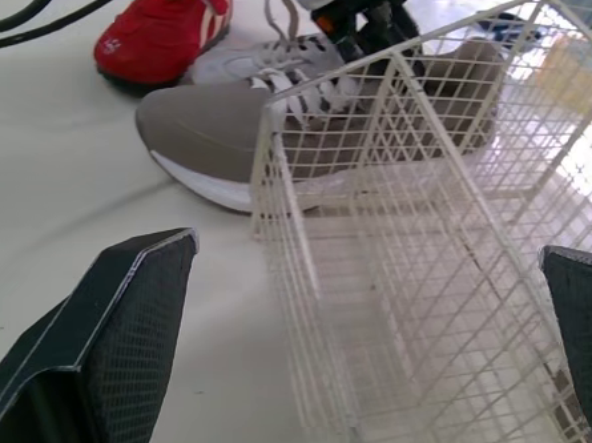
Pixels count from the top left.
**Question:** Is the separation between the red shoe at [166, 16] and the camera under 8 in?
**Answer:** no

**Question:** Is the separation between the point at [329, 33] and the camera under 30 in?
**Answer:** yes

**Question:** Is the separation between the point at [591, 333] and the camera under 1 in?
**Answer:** no

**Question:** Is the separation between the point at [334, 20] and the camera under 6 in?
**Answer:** no

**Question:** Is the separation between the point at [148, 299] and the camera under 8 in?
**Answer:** yes

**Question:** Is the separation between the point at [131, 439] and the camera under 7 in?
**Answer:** yes

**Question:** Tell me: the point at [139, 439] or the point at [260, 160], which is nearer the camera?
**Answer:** the point at [139, 439]

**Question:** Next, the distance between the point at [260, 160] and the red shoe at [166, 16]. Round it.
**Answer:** 8 in

